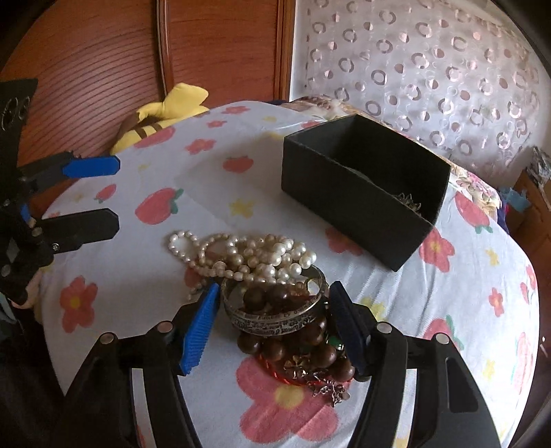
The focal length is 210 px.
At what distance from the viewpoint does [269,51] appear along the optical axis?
0.830m

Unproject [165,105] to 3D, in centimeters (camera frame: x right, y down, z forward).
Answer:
(-32.6, -37.6, 48.6)

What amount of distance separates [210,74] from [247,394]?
39.90 inches

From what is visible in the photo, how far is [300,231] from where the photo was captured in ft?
0.545

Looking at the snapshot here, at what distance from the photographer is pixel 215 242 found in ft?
0.502

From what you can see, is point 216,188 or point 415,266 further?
point 216,188

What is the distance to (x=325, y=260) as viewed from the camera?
0.491ft

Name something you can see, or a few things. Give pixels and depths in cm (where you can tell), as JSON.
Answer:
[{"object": "pearl necklace", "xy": [248, 255]}, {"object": "black open box", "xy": [362, 186], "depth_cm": 12.5}, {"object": "yellow plush toy", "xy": [162, 117], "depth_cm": 51.7}, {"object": "silver bangle", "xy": [276, 307]}]

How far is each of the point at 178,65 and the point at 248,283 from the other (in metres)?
0.871

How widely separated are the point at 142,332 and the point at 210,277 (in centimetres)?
6.3

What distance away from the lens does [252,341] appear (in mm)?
101

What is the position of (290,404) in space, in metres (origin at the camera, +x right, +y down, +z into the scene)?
(0.009, 0.095, 0.089)

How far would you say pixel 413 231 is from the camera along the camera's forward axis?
11.1 centimetres

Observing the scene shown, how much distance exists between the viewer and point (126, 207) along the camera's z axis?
7.07 inches

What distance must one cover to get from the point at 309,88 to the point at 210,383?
90.39 inches

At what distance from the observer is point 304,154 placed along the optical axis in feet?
0.479

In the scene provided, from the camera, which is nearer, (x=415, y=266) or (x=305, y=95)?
(x=415, y=266)

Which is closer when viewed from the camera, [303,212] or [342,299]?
[342,299]
